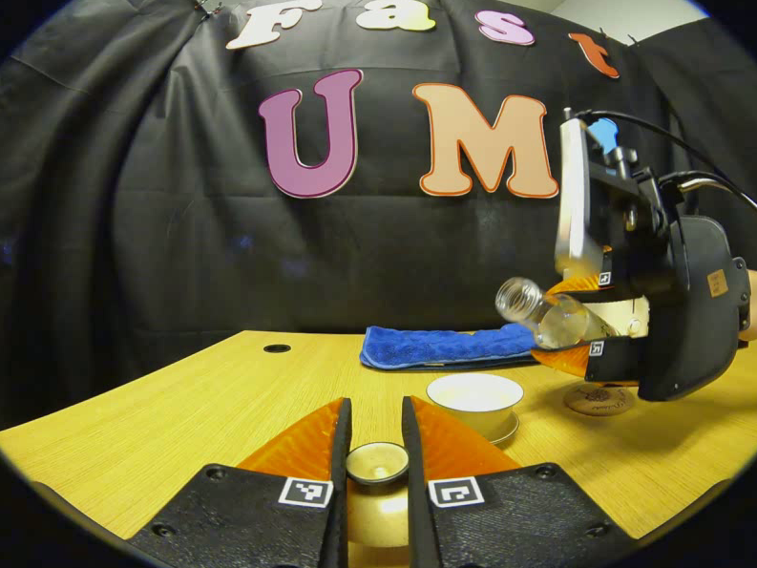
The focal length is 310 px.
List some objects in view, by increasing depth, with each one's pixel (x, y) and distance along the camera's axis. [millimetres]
- white round container: [485, 403]; 226 mm
- round wooden coaster: [588, 399]; 277 mm
- blue cloth: [384, 348]; 477 mm
- orange letter M: [458, 127]; 607 mm
- purple letter U: [293, 178]; 642 mm

